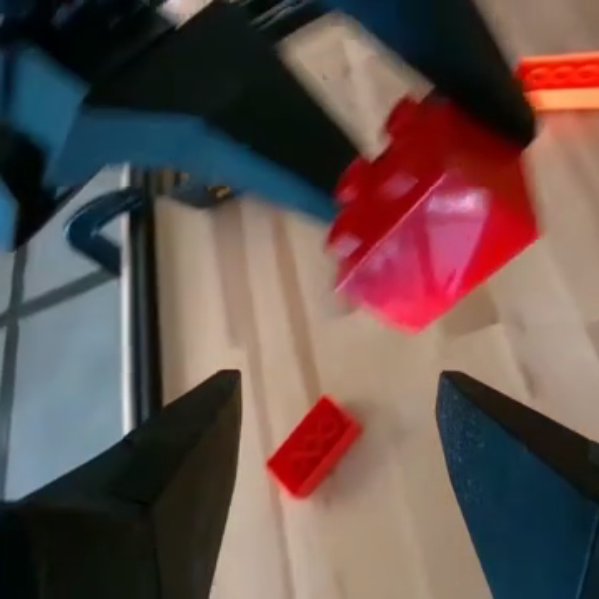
Prompt: Forward gap along the tool axis between gripper tips and the red block at <316, 446> in centimeters? Return JSON.
Response: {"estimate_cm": 21}

Prompt: Estimate the camera's range to the orange block at <568, 80>. Report lengths in centimeters. Return JSON.
Response: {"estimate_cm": 37}

Prompt: Looking at the image, how far left or right of the fingertips is the orange block at <568, 80> in centimeters? Return JSON. Use signs: + is right.
Response: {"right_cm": 18}

